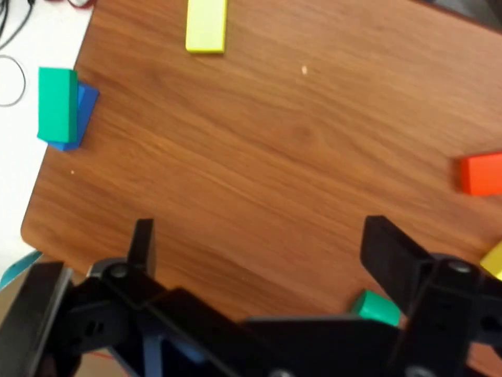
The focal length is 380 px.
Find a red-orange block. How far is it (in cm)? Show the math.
Pixel: (496, 172)
Edges: (494, 153), (498, 194)
Span in pixels = √((498 − 494)² + (194 − 153)²) = 41 px
Physical span ≈ 3.1 cm
Distance from the camera = focal length × physical span / span in pixels = 380 × 3.1 / 41 = 28.7 cm
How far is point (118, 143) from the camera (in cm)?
36.1
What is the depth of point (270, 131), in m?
0.33
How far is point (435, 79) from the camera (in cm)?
28.8
